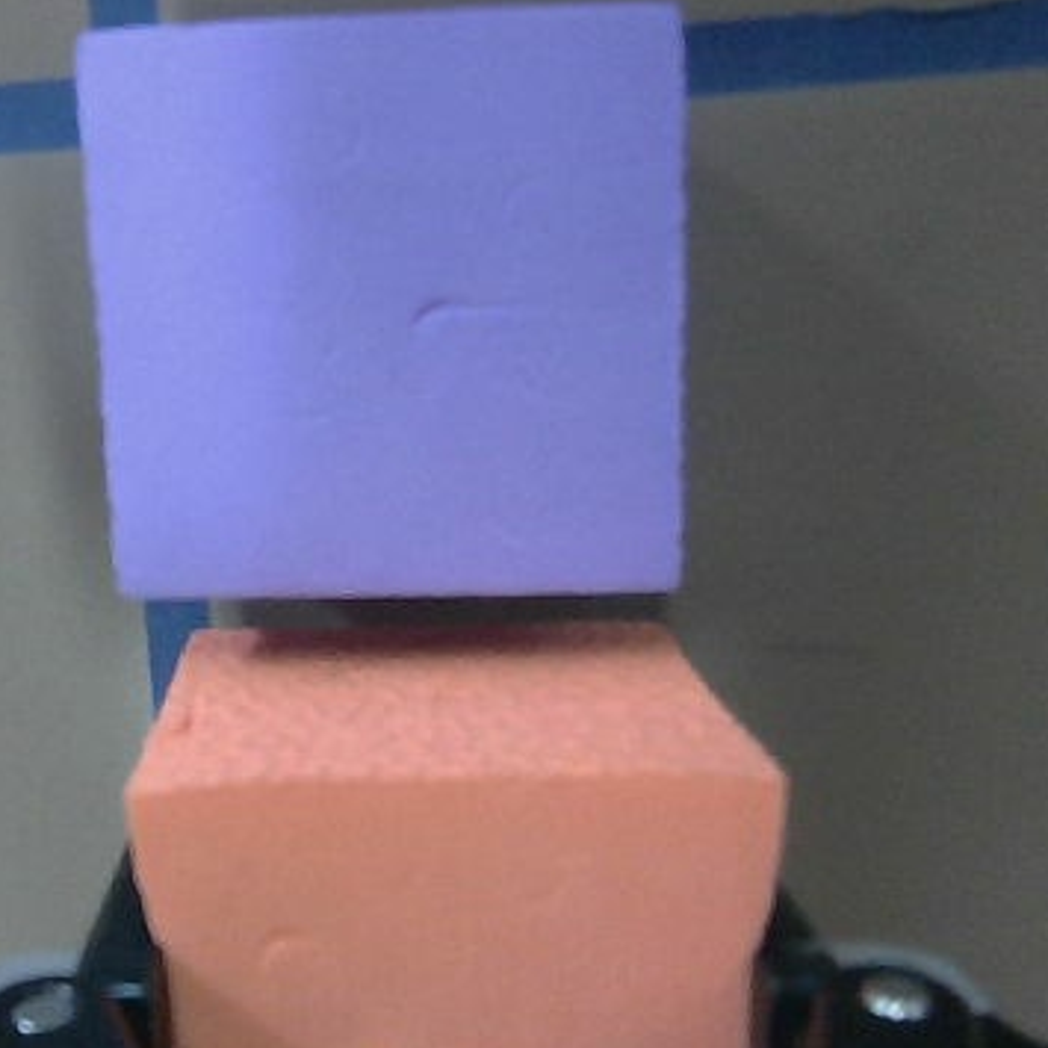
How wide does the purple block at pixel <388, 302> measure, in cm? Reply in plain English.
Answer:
Edge to edge, the purple block at pixel <388, 302> spans 5.9 centimeters.
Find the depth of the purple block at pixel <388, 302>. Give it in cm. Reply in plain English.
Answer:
From the viewpoint of this photo, the purple block at pixel <388, 302> is 13.9 centimeters away.
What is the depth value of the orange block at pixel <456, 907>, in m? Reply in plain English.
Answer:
The camera is separated from the orange block at pixel <456, 907> by 0.126 meters.
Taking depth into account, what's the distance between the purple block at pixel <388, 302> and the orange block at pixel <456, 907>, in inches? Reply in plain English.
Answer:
The orange block at pixel <456, 907> lies at a distance from the purple block at pixel <388, 302> of about 2.3 inches.
